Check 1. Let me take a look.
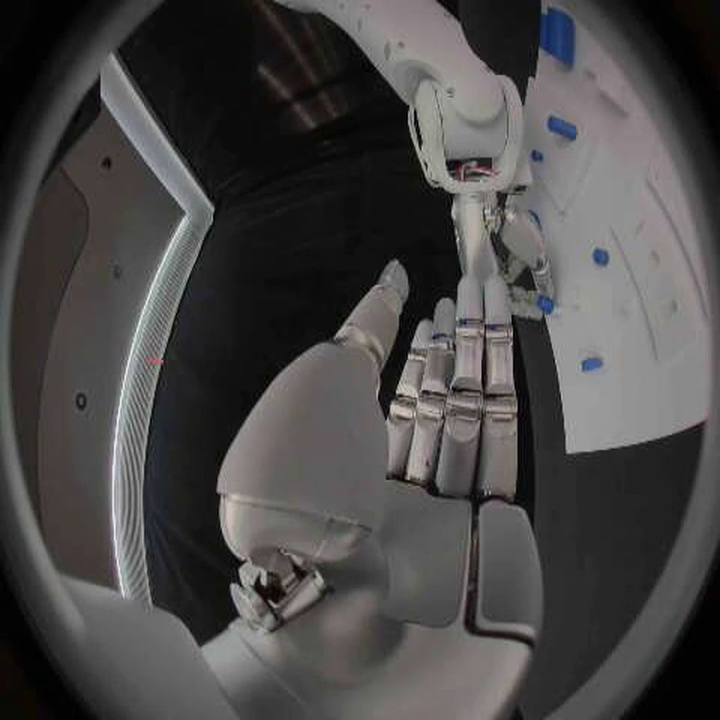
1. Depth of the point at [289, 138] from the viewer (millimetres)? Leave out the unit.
1092
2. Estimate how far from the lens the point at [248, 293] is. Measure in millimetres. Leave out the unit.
914
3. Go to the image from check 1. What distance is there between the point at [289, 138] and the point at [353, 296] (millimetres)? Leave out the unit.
1238
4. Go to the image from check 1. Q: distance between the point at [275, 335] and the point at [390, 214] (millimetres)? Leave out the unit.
695
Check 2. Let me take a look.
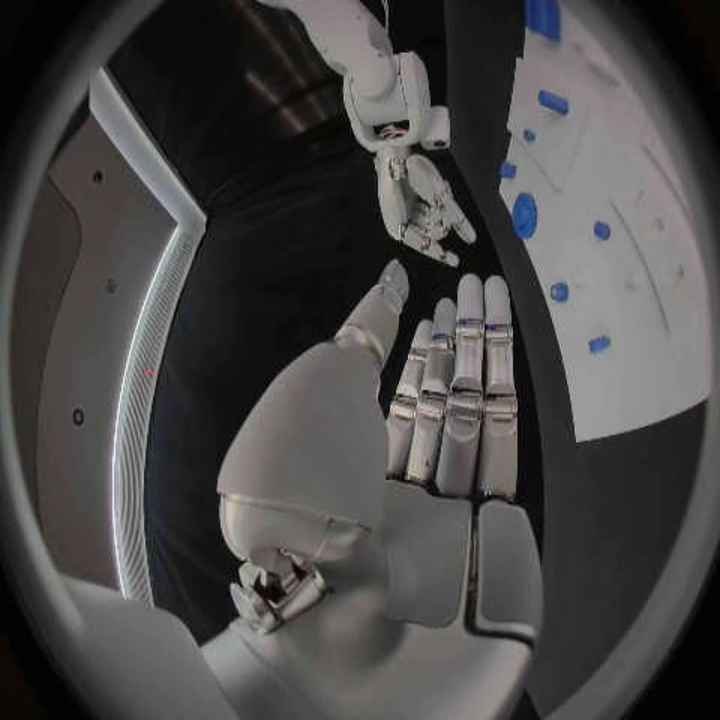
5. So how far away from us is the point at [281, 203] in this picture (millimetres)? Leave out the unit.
1090
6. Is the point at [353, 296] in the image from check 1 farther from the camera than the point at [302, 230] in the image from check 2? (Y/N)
N.
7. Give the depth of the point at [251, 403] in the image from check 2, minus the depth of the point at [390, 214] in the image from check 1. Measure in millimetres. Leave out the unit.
-167
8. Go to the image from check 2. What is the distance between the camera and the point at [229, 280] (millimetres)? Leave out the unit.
968
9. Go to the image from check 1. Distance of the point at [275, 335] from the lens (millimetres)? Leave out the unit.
803
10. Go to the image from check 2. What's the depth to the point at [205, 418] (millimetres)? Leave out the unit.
738
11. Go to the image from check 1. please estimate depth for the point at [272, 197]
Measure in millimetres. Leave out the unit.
1158
